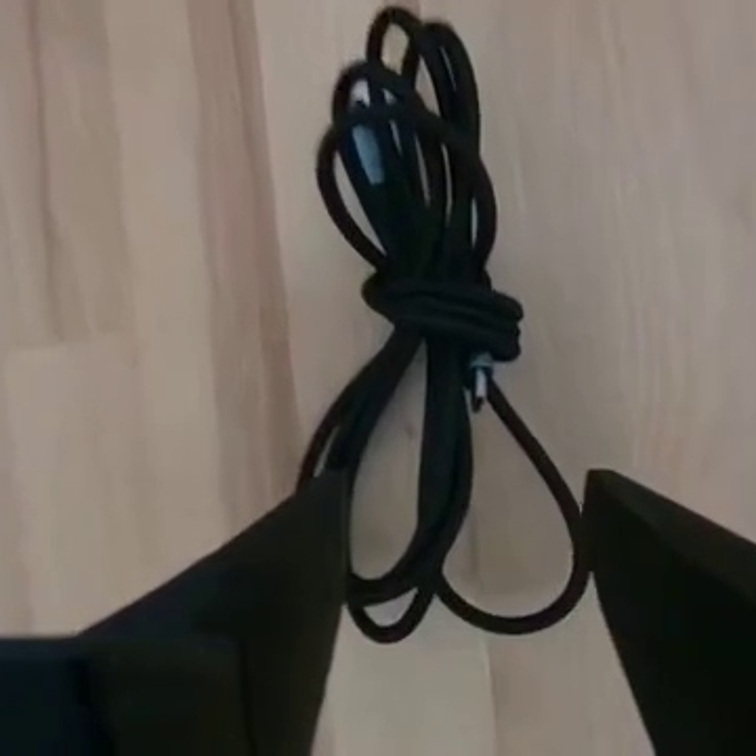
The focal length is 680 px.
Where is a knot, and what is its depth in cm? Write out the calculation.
Location: (458, 311)
Opposite edges: (365, 288), (519, 329)
Size in pixels = √((519 - 365)² + (329 - 288)²) = 159 px
Actual size ≈ 3.8 cm
Depth = focal length · actual size / size in pixels = 680 · 3.8 / 159 = 16.3 cm
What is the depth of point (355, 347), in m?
0.191
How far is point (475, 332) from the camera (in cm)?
15.8
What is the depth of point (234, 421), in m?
0.198
